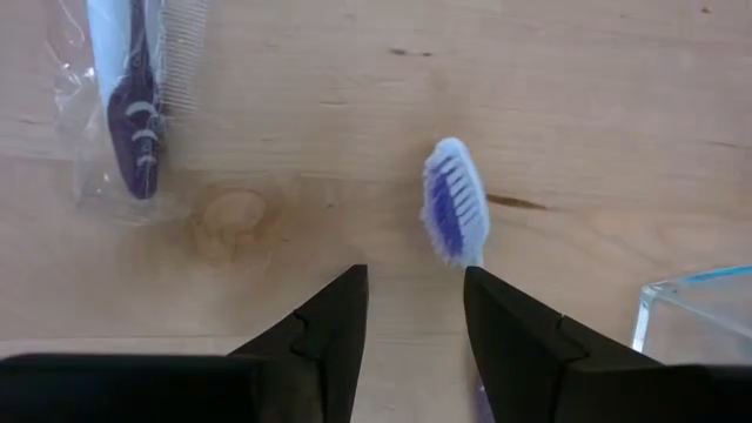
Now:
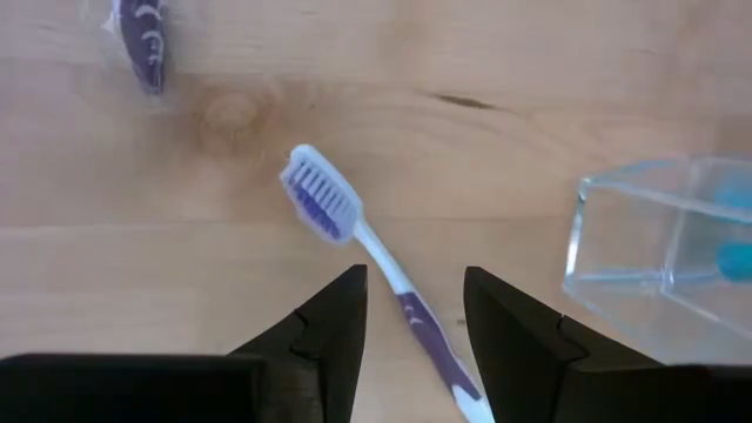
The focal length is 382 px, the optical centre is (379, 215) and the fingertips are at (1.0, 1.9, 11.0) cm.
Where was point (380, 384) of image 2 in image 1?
out of view
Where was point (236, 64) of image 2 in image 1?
[243, 159]
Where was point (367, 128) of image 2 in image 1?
[397, 229]
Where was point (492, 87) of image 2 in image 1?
[543, 185]
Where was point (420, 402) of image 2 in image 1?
out of view
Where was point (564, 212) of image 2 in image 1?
[623, 322]
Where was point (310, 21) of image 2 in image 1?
[333, 112]
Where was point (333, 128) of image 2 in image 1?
[355, 230]
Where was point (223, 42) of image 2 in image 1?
[229, 137]
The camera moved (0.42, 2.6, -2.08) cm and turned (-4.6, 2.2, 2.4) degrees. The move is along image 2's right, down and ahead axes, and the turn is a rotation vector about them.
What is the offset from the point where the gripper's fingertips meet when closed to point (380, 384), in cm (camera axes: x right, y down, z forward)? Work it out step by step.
Same point in image 1: out of view, so can't triangulate
Depth ≈ 16.5 cm
Right of the camera = (x - centre x) × depth / focal length = (380 - 379) × 16.5 / 382 = 0.0 cm
Down from the camera = (y - centre y) × depth / focal length = (384 - 215) × 16.5 / 382 = 7.3 cm
From the fingertips = (right, down, depth) - fingertips = (0.0, 7.3, 16.5) - (1.0, 1.9, 11.0) = (-1.0, 5.4, 5.5) cm
Between the fingers? no
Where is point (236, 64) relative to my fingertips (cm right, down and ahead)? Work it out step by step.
Same point in image 1: (243, 159)
Lens distortion: small
With the camera's turn undone = (243, 159) rotated by (4.6, -2.2, -2.4) degrees = (221, 132)
Parallax in y = 132 - 64 = 68 px
Pixels from centre = 132 - 215 = -83 px
Depth = (focal length × move down - pixels from centre × move ahead) / parallax = (382 × 2.6 - (-83) × (-2.08)) / 68 = (993.2 - 172.64) / 68 = 820.56 / 68 = 12.1 cm
Right of the camera = (x - centre x) × depth / focal length = (236 - 379) × 12.1 / 382 = -4.5 cm
Down from the camera = (y - centre y) × depth / focal length = (64 - 215) × 12.1 / 382 = -4.8 cm
From the fingertips = (right, down, depth) - fingertips = (-4.5, -4.8, 12.1) - (1.0, 1.9, 11.0) = (-5.5, -6.7, 1.1) cm
Between the fingers? no
